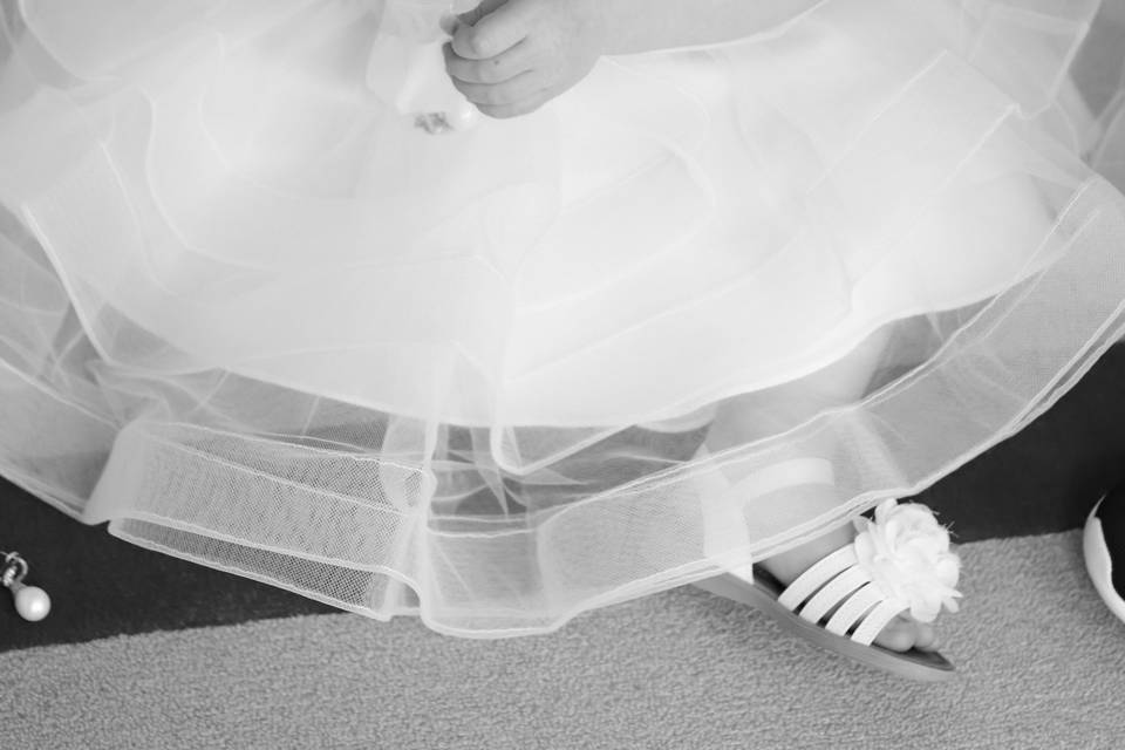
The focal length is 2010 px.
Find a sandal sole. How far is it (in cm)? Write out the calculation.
Location: (829, 640)
Endpoints: (697, 581), (948, 680)
Span in the image = √((948 − 697)² + (680 − 581)²) = 270 px
Real span ≈ 13.1 cm
Depth = focal length × real span / span in the image = 2010 × 13.1 / 270 = 97.5 cm
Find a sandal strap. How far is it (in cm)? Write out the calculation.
Location: (817, 577)
Endpoints: (782, 605), (854, 549)
Span in the image = √((854 − 782)² + (605 − 549)²) = 91 px
Real span ≈ 4.5 cm
Depth = focal length × real span / span in the image = 2010 × 4.5 / 91 = 99.4 cm
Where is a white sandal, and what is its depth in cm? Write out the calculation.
Location: (861, 593)
Endpoints: (697, 586), (955, 584)
Span in the image = √((955 − 697)² + (586 − 584)²) = 258 px
Real span ≈ 12.6 cm
Depth = focal length × real span / span in the image = 2010 × 12.6 / 258 = 98.2 cm
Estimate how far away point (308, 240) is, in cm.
90.7
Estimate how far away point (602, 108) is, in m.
0.92
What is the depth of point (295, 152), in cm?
93.3
